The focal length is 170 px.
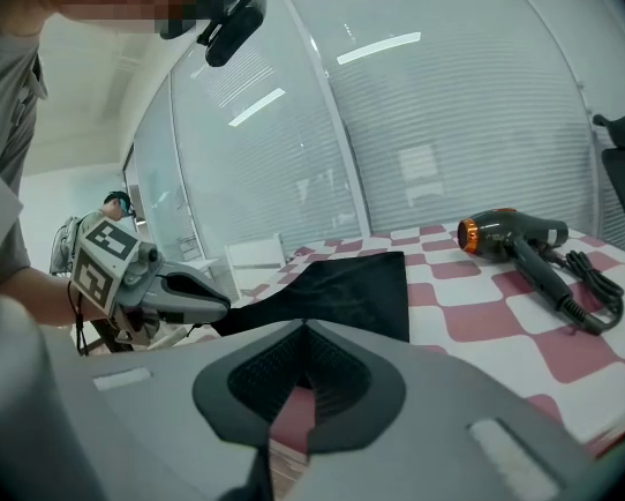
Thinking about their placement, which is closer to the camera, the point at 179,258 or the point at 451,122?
the point at 451,122

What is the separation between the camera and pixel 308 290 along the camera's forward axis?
1.144 ft

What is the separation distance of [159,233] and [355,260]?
191.4 cm

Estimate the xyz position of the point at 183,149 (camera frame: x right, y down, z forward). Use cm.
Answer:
(-86.0, -66.1, 88.2)

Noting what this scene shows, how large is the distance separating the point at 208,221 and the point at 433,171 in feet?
3.865

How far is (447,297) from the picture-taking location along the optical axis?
0.208 metres

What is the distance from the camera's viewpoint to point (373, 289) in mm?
288

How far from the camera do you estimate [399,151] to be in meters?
0.499

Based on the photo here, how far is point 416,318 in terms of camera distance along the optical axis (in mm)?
197

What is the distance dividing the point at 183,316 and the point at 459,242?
1.391 ft

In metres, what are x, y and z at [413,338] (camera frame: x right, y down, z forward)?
(0.111, 0.099, 0.169)

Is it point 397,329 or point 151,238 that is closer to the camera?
point 397,329

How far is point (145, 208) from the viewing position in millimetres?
1421

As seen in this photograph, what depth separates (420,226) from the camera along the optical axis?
0.559 metres

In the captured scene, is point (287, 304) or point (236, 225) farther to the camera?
point (236, 225)

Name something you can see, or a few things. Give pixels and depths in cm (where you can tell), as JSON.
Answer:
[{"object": "hair dryer", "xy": [512, 232]}, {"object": "bag", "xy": [344, 282], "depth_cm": 34.2}]

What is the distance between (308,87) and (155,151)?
1.489 meters

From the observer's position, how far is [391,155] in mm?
515
